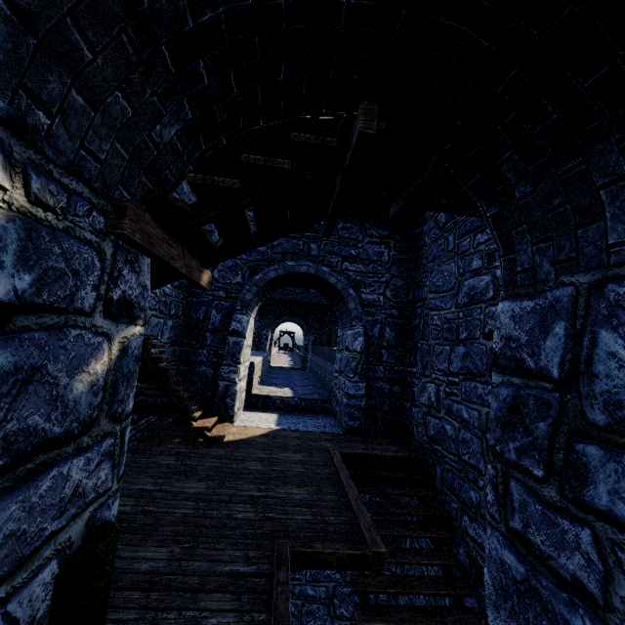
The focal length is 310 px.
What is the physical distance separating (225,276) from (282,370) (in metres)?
11.7

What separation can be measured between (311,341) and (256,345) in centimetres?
358

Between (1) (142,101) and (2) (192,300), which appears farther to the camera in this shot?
(2) (192,300)

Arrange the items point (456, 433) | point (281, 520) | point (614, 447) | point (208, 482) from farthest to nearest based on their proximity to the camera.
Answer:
point (456, 433)
point (208, 482)
point (281, 520)
point (614, 447)

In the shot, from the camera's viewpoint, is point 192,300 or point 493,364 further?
point 192,300

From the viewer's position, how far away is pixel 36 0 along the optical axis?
41.9 inches

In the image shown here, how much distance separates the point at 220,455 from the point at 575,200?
6.14 m

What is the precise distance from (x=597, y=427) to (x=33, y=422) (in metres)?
2.79

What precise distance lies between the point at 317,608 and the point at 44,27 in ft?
35.2

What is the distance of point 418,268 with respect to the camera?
8.37m

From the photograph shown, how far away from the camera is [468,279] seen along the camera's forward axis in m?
5.95

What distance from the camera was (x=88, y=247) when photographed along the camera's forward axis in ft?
5.29

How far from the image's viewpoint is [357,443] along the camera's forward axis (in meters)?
7.31

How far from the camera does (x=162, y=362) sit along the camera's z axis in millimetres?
6996

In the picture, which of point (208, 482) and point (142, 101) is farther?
point (208, 482)

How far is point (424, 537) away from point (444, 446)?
163 centimetres

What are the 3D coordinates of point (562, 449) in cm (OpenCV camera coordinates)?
(150, 83, 188)

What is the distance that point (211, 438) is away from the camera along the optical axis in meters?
6.41

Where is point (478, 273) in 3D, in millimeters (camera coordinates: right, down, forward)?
(2998, -699, 5660)

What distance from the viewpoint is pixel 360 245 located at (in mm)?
8703

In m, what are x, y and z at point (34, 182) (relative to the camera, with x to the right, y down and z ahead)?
(-1.11, -0.52, 1.25)

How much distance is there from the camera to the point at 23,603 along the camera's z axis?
1423 millimetres

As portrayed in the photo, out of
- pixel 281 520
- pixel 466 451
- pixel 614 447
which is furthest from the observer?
pixel 466 451
